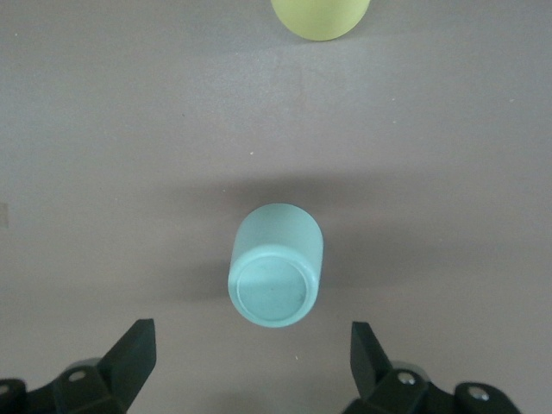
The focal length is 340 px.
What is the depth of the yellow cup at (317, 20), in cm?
23.8
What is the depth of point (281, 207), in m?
0.27
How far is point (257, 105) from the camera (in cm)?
26.0
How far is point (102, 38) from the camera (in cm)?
25.3
